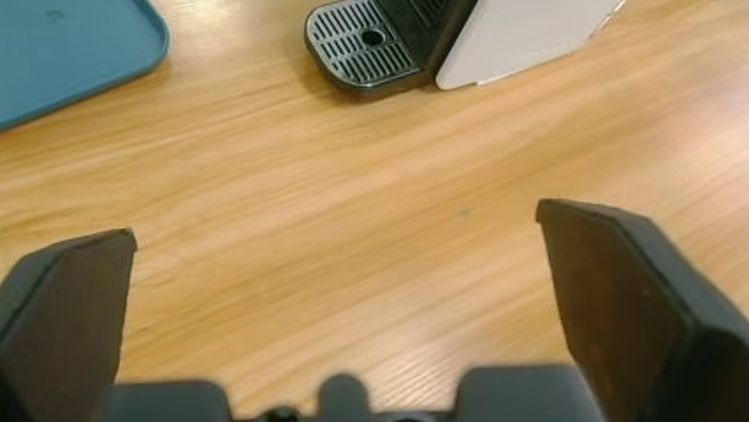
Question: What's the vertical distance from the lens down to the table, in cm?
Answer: ~33.2 cm

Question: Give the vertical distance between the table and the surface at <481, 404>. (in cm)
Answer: ~28.1 cm

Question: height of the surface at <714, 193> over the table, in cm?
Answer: ~0.0 cm

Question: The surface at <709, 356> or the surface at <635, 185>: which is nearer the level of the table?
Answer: the surface at <635, 185>

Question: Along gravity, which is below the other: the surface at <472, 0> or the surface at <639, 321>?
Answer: the surface at <472, 0>

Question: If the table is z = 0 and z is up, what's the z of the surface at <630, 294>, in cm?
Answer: ~26.4 cm

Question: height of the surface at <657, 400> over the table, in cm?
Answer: ~26.5 cm

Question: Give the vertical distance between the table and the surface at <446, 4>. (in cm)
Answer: ~8.0 cm

